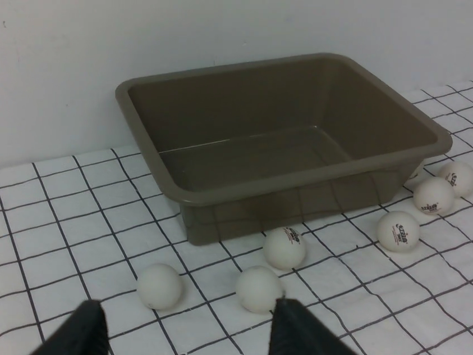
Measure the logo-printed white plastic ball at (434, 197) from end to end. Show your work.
Real span ≈ 4.0 cm
Edge pixels: (434, 177), (434, 214)
Span in pixels = 214 − 177 = 37 px
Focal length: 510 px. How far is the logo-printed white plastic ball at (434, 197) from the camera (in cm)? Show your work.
Depth = focal length × real span ÷ span in pixels = 510 × 4.0 ÷ 37 = 55.1 cm
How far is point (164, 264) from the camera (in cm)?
44.8
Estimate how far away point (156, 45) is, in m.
0.577
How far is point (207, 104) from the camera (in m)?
0.620
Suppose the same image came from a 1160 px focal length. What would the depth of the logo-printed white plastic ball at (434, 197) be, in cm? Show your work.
Depth = focal length × real span ÷ span in pixels = 1160 × 4.0 ÷ 37 = 125.4 cm
